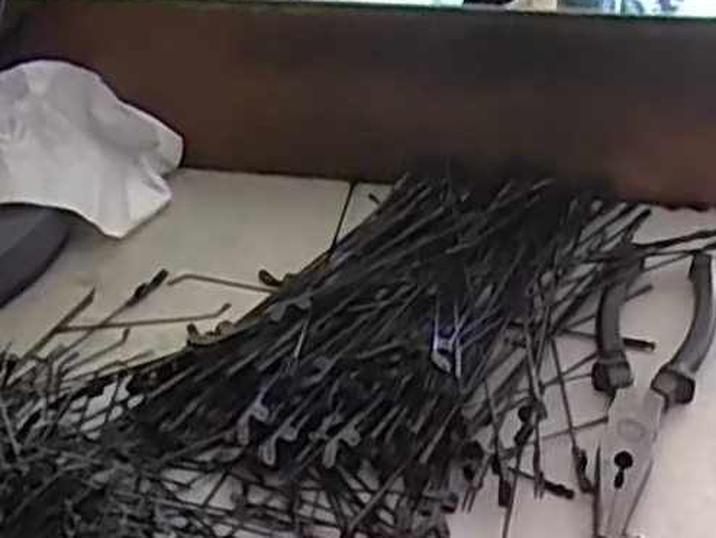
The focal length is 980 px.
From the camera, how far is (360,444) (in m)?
0.41

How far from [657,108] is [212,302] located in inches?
10.38

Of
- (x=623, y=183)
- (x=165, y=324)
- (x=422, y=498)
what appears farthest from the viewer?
(x=623, y=183)

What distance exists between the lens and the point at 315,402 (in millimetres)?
426

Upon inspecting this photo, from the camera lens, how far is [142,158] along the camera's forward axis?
591mm

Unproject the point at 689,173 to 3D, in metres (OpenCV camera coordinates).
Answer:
(0.190, -0.055, 0.551)

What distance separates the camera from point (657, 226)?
545 mm

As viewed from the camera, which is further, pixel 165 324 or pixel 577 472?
pixel 165 324

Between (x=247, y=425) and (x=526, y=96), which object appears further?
(x=526, y=96)

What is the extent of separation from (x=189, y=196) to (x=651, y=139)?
275mm

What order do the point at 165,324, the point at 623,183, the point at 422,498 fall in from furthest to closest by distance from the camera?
the point at 623,183 → the point at 165,324 → the point at 422,498

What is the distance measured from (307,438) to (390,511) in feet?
0.15

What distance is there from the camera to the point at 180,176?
24.32 inches

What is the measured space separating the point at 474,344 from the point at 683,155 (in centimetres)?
19.3

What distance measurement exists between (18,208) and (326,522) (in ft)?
0.82

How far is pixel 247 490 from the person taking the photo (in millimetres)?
415

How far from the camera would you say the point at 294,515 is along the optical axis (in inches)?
15.90

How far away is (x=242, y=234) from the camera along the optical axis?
0.56m

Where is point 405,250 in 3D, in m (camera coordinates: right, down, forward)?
(0.024, -0.010, 0.493)

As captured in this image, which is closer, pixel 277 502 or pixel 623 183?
pixel 277 502

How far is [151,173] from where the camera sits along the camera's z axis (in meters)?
0.59

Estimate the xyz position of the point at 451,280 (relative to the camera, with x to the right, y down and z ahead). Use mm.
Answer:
(46, 6, 480)

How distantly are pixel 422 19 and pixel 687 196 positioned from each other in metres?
0.18
